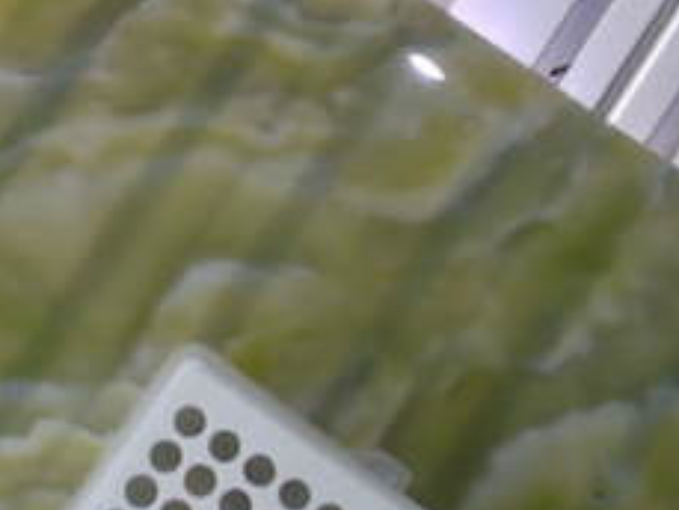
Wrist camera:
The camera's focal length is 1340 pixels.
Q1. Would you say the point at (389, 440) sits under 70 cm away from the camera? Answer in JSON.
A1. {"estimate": true}

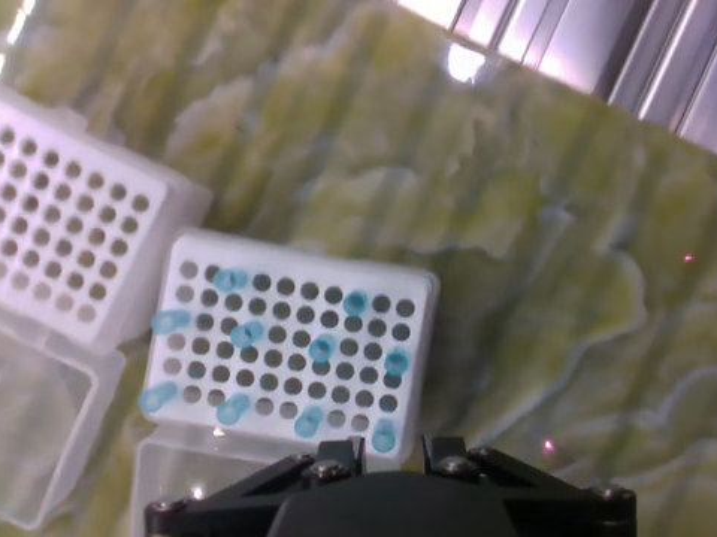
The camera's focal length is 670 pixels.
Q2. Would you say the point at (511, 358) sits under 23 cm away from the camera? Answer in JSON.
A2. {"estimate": false}

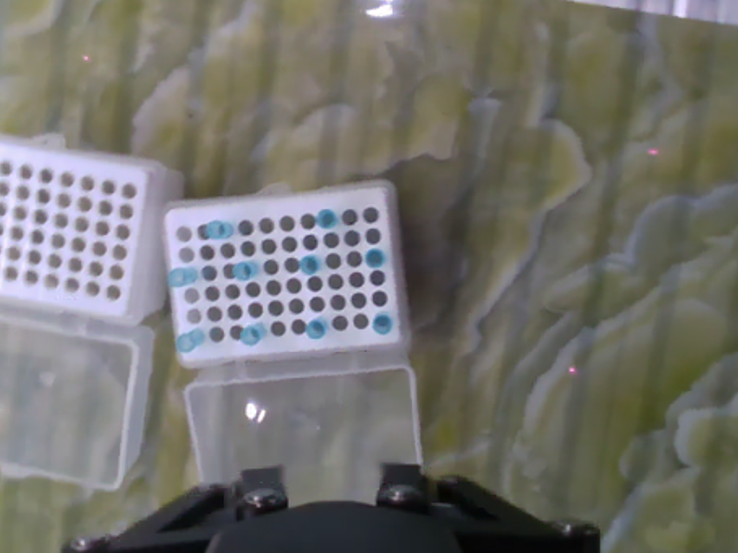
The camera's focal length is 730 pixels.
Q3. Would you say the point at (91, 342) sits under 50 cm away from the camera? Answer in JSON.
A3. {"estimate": true}

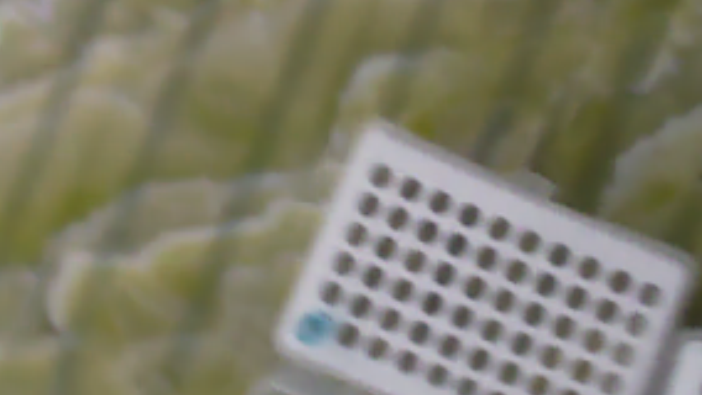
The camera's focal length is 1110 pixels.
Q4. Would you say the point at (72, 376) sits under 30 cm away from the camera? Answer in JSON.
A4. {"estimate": false}

